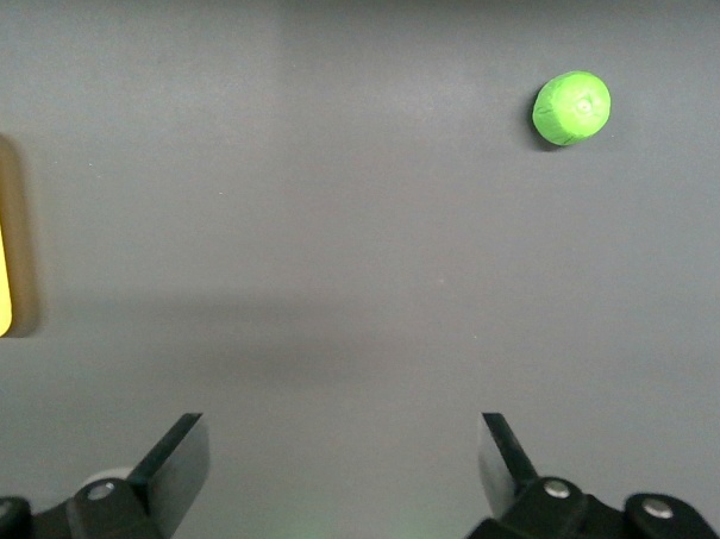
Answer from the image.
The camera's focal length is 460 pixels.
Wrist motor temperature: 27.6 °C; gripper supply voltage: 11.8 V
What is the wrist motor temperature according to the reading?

The wrist motor temperature is 27.6 °C.

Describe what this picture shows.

Two dark gripper fingers reach in at the bottom over a plain grey surface, with a rounded bright green object at the upper right and part of a yellow object at the left edge.

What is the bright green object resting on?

A plain grey surface

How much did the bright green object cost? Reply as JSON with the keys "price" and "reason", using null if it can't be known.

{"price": null, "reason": "The photo doesn't show what the object cost."}

need distance the point at (x=123, y=381) to the point at pixel (x=573, y=106)
Give it in cm. Roughly is fine.

63 centimeters.

Please report the distance between the lens and the point at (x=442, y=383). Give it in cm. Roughly is fine.

60 centimeters.

Let me know the depth of the point at pixel (x=573, y=106). Give it in cm. Roughly is fine.

46 centimeters.

